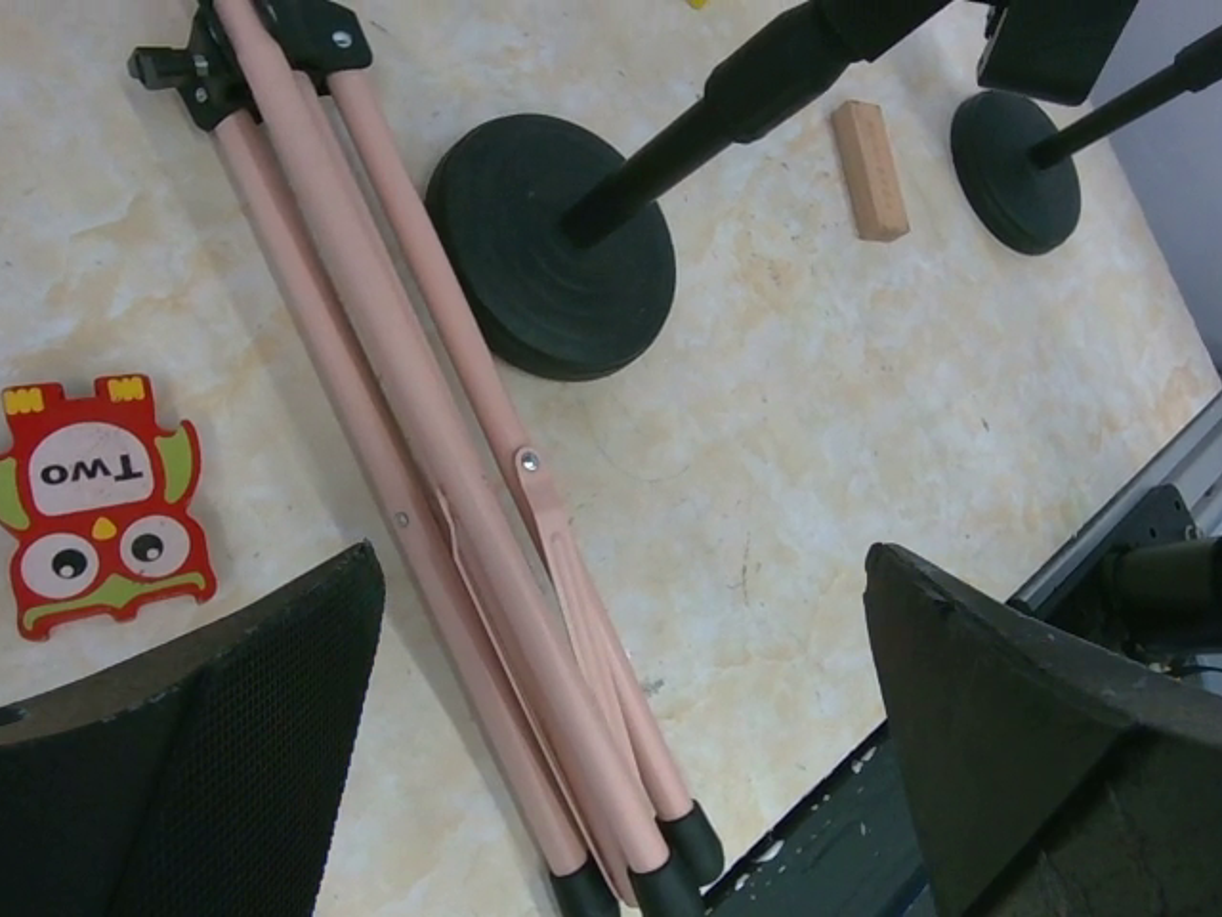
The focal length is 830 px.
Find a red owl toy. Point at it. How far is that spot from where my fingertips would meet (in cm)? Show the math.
Where the fingertips would meet: pixel (624, 566), depth ≈ 14.9 cm
Red owl toy: pixel (84, 488), depth ≈ 22.8 cm
Ahead = object depth - fingertip depth = 22.8 - 14.9 = 7.9 cm
Right of the fingertips ≈ -15.1 cm
Down from the fingertips ≈ -1.1 cm
Straight-line distance = √(ahead² + right² + down²) = √(7.9² + (-15.1)² + (-1.1)²) = 17.1 cm
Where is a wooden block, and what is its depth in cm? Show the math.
Location: (862, 128)
Edge pixels: (853, 102), (886, 241)
Apparent size = √((886 - 853)² + (241 - 102)²) = 143 px
Physical size ≈ 7.9 cm
Distance from the camera = focal length · physical size / apparent size = 830 · 7.9 / 143 = 45.9 cm
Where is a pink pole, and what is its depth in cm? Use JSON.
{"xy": [417, 392], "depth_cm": 24.8}
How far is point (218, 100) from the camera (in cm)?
26.2
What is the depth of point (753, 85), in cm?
22.8
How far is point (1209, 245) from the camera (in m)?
0.648
